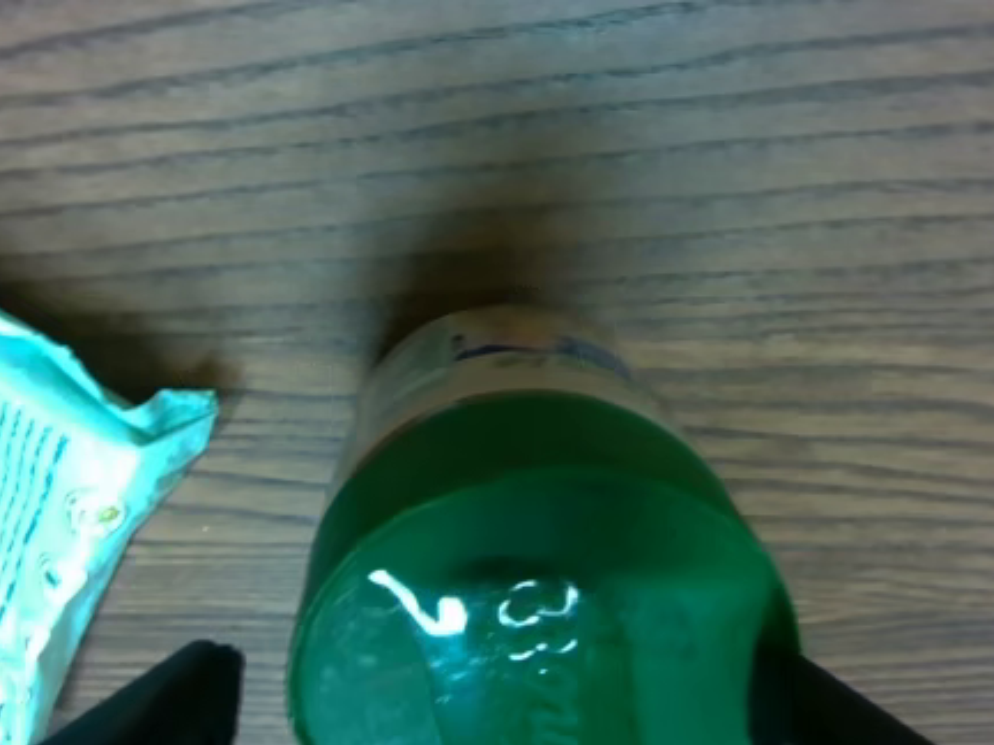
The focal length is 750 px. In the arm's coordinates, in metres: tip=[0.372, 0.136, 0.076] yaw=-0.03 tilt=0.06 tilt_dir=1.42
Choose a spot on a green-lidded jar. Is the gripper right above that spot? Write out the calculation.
Green-lidded jar: at (546, 601)
Spot straight below the gripper: (496, 684)
Offset right in the picture ≈ 0.006 m
Offset up in the picture ≈ 0.013 m
Picture right, in the arm's axes = (cos(yaw), sin(yaw)) = (cos(-0.03), sin(-0.03)) = (1.000, -0.030)
Picture up, in the arm's axes = (-sin(yaw), cos(yaw)) = (0.030, 1.000)
Move = offset right × picture right + offset up × picture up = 0.006 × (1.000, -0.030) + 0.013 × (0.030, 1.000) = (0.006, 0.013) m
New position = tip + move = (0.372, 0.136) + (0.006, 0.013) = (0.378, 0.149) m
Distance to move = √(0.006² + 0.013²) = 0.014 m
Lined up (within 0.02 m)? 0.014 < 0.02, so yes
